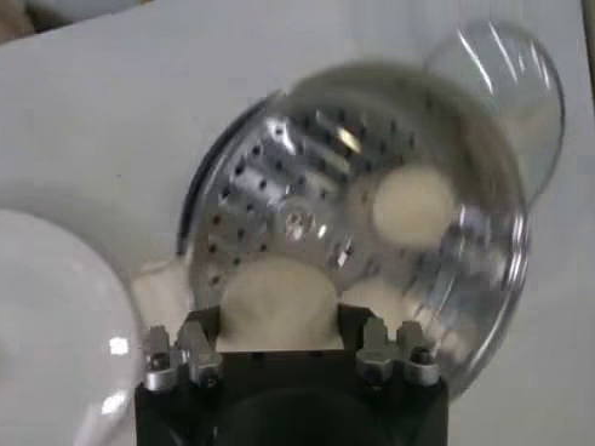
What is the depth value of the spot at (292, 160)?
About 14.0 in

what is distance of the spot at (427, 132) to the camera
About 15.4 in

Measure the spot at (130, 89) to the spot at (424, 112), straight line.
About 12.2 in

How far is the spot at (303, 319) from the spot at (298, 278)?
About 1.0 in

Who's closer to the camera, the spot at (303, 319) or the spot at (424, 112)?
The spot at (303, 319)

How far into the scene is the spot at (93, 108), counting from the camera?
About 16.6 in

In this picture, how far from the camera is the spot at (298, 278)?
About 9.6 in

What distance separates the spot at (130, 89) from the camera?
About 17.0 in

